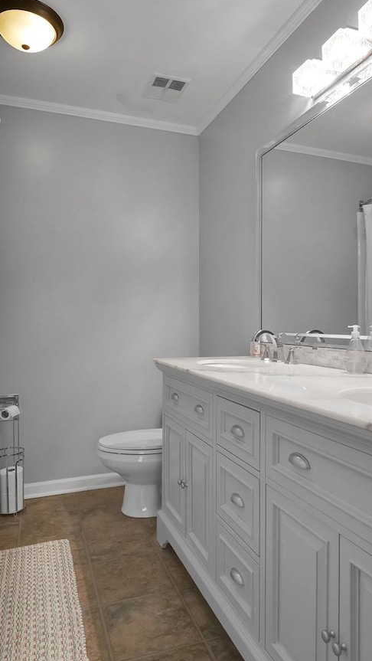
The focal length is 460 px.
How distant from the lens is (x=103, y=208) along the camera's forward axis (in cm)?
298

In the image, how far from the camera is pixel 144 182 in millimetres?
3080

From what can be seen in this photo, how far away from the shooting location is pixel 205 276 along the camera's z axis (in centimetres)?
312

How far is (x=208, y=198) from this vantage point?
305 cm

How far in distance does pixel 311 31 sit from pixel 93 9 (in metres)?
0.95

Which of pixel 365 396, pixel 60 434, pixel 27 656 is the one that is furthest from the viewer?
pixel 60 434

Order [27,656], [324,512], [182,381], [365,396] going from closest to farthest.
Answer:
[324,512], [365,396], [27,656], [182,381]

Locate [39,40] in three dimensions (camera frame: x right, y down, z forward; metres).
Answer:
(-0.66, -1.31, 2.11)

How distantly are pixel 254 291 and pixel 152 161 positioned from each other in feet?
4.17

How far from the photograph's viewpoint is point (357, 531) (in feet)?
2.76

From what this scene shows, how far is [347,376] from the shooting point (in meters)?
1.57

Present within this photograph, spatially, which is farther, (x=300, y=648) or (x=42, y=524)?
(x=42, y=524)

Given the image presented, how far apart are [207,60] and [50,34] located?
2.58 ft

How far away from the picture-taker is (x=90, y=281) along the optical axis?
2955 mm

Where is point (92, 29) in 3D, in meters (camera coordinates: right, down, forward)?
(-0.44, -1.40, 2.16)

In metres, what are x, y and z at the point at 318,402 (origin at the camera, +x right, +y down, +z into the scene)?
(0.28, 0.15, 0.96)

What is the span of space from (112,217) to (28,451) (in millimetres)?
1565

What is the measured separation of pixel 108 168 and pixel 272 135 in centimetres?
118

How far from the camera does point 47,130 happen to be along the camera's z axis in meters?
2.86

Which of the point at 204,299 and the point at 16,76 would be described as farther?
the point at 204,299

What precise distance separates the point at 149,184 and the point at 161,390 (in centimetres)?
139

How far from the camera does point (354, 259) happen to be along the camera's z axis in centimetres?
171
